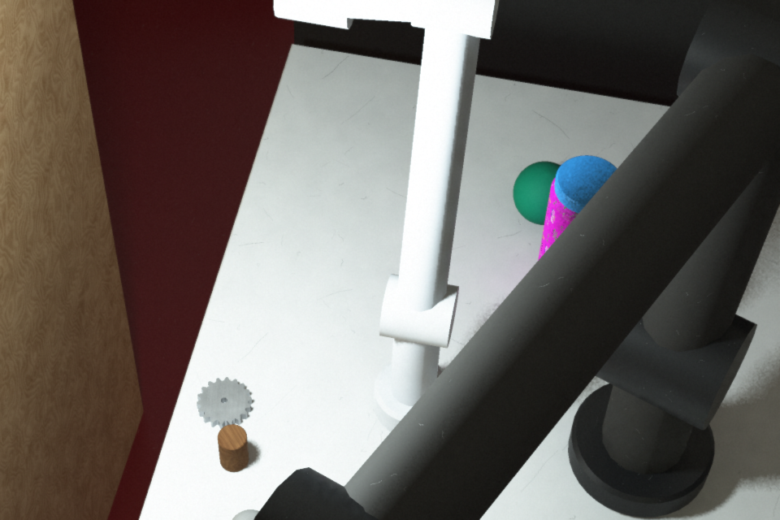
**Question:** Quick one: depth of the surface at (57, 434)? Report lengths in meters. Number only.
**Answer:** 2.16

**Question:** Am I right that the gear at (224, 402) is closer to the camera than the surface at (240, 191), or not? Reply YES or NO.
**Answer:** YES

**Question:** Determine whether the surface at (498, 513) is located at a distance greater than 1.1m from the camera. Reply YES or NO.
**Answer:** YES

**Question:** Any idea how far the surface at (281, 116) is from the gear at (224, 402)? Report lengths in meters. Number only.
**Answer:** 0.37

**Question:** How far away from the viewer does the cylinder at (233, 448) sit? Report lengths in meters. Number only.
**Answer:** 1.50

